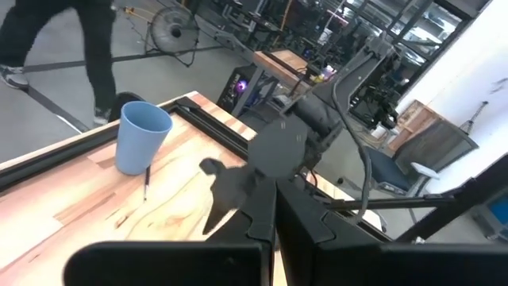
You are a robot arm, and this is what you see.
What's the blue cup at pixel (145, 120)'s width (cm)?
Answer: 7.5 centimetres.
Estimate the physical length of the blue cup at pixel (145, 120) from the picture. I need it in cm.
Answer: 13.4 centimetres.
